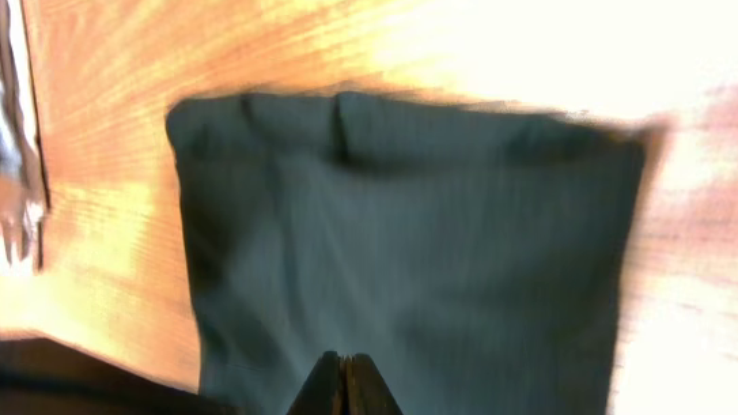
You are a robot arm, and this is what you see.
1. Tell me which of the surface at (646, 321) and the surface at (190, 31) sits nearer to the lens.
the surface at (646, 321)
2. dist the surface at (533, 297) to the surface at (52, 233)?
42.0cm
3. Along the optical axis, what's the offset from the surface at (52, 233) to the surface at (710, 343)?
-25.6cm
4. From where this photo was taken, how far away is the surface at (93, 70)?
29.5cm
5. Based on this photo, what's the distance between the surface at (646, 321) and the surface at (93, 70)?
34.3cm
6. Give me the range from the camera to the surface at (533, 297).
15.2cm
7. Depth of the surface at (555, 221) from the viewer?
14.4cm
